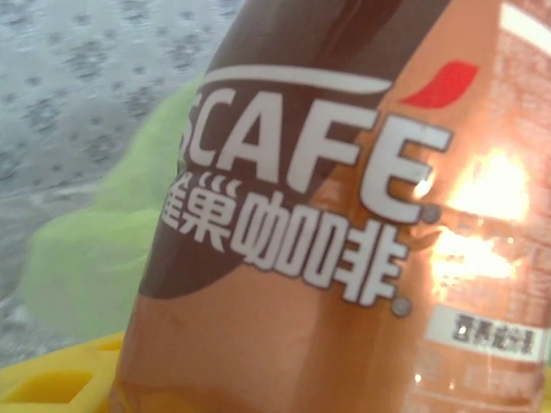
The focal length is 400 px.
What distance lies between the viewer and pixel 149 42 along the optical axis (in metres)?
0.459

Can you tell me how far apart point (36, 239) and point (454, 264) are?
6.16 inches

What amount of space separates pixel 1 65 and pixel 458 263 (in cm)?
48.7

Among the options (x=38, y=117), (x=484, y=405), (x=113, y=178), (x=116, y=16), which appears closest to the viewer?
(x=484, y=405)

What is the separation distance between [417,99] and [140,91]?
0.504 m

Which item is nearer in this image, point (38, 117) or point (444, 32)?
point (444, 32)

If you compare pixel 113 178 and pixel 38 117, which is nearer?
pixel 113 178

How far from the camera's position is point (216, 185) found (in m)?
0.057

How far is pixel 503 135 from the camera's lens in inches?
2.04

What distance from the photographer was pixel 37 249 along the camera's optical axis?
15.4 cm

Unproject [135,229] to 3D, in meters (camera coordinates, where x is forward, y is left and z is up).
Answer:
(0.146, 0.052, -0.008)

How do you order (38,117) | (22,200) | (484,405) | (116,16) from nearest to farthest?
(484,405) → (116,16) → (38,117) → (22,200)

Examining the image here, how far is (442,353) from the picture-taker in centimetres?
4.8

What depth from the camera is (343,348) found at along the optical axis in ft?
0.160

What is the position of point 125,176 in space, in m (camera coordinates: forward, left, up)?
(0.177, 0.068, 0.013)

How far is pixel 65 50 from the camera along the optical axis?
0.418 m

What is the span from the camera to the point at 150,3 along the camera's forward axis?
42.9 cm

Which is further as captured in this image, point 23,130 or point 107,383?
point 23,130

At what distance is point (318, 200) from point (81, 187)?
21.32 inches

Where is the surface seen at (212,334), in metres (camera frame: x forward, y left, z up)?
(0.053, 0.008, -0.017)

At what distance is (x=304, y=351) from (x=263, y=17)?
4.8cm

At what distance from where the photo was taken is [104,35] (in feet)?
1.405

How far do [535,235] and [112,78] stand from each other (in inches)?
19.65
